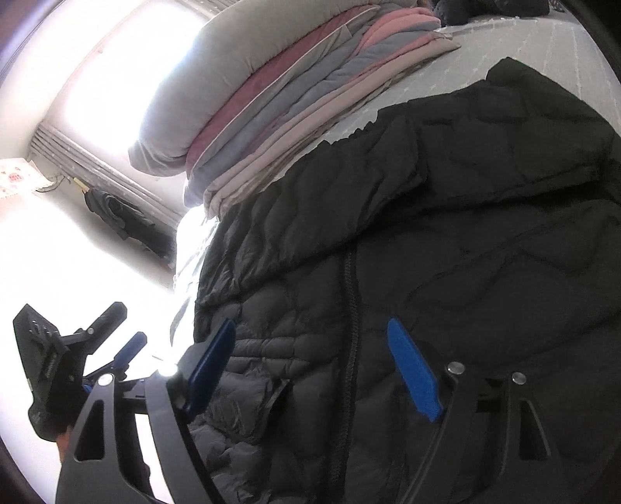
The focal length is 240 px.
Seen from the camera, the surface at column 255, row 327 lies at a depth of 27.6 centimetres.
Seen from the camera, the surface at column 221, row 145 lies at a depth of 48.4 centimetres.
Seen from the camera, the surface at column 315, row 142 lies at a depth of 46.0 centimetres.
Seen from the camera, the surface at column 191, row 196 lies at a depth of 62.0 centimetres.
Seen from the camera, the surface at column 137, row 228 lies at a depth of 164.3 centimetres.
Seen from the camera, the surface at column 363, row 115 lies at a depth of 39.9 centimetres.
